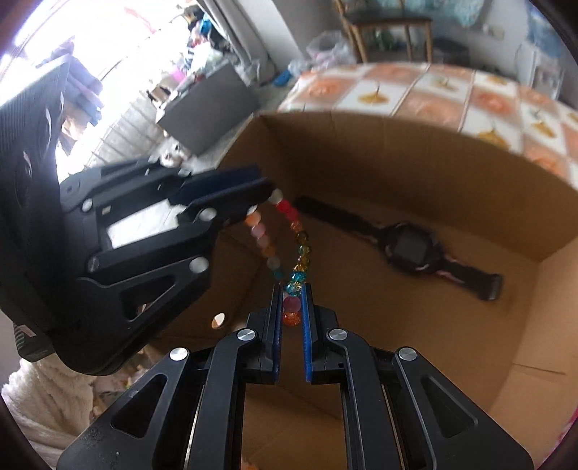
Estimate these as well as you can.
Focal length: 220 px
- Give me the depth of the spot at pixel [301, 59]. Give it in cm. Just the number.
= 106.5
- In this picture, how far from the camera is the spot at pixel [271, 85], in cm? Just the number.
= 127.4
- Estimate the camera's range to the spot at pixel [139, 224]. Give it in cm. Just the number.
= 133.8
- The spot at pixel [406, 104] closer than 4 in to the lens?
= no
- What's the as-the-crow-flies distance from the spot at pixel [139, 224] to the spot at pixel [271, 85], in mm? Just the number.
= 1372
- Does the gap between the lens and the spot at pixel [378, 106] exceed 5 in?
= yes
